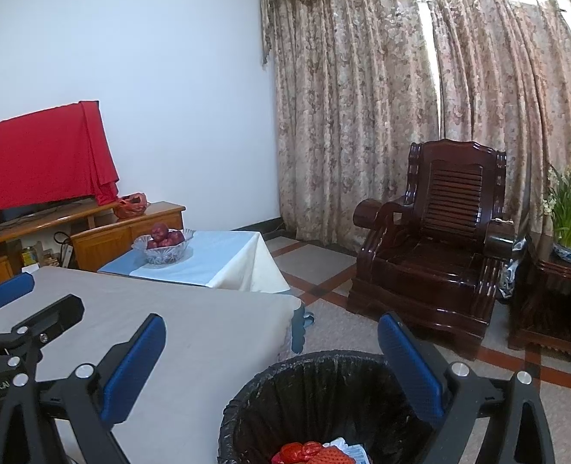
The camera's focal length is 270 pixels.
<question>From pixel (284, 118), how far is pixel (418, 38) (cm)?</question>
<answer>roughly 161 cm</answer>
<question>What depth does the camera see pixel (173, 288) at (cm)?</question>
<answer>roughly 78 cm</answer>
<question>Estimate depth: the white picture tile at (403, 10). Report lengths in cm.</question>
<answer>not found</answer>
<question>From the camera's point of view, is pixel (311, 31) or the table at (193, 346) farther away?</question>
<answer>pixel (311, 31)</answer>
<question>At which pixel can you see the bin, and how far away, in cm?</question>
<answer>(336, 381), 42 cm</answer>
